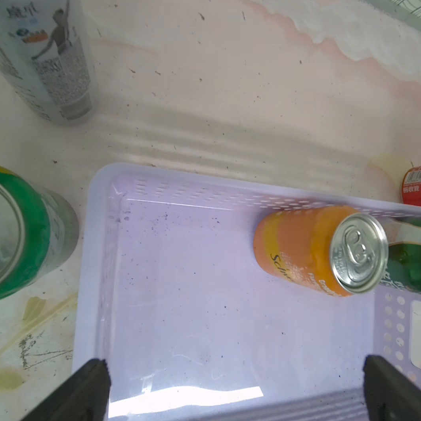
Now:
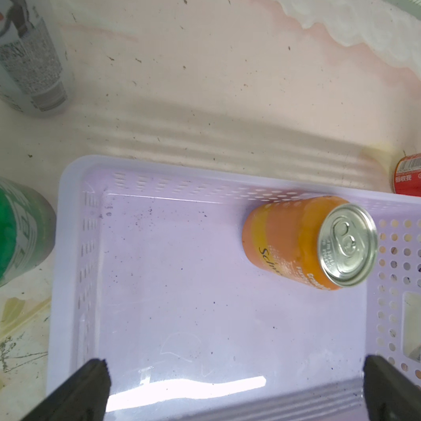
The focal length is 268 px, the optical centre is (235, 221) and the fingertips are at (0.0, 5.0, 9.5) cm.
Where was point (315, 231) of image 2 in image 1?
[327, 239]
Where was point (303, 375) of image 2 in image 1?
[311, 382]
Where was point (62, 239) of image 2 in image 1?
[90, 242]
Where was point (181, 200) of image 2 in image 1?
[195, 207]
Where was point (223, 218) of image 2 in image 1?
[235, 225]
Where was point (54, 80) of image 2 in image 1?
[82, 91]
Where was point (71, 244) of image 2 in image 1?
[98, 247]
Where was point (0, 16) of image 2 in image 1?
[45, 36]
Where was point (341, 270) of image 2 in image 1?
[352, 277]
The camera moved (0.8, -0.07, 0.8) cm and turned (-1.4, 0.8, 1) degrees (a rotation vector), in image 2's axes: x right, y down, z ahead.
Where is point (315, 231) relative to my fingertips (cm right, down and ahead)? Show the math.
Match in image 1: (327, 239)
Lens distortion: small
Without the rotation = (327, 239) rotated by (1.4, -0.8, -1) degrees = (323, 231)
Disparity in x = 323 − 315 = 8 px, too small to triangulate
Depth by eye ≈ 17.6 cm
Right of the camera = (x − centre x) × depth / focal length = (315 − 235) × 17.6 / 268 = 5.3 cm
Down from the camera = (y − centre y) × depth / focal length = (231 − 221) × 17.6 / 268 = 0.7 cm
Offset = (right, down, depth) − fingertips = (5.3, 0.7, 17.6) − (0.0, 5.0, 9.5) = (5.3, -4.3, 8.1) cm
Would the fingertips close on that exact spot? no
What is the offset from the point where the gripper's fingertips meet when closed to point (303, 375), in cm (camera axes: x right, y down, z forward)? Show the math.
Match in image 1: (311, 382)
Lens distortion: small
Without the rotation = (311, 382) rotated by (1.4, -0.8, -1) degrees = (309, 371)
Disparity in x = 309 − 303 = 6 px, too small to triangulate
Depth by eye ≈ 30.5 cm
Right of the camera ≈ 7.8 cm
Down from the camera ≈ 16.4 cm
Offset = (right, down, depth) − fingertips = (7.8, 16.4, 30.5) − (0.0, 5.0, 9.5) = (7.8, 11.4, 21.0) cm
Would the fingertips close on that exact spot? no
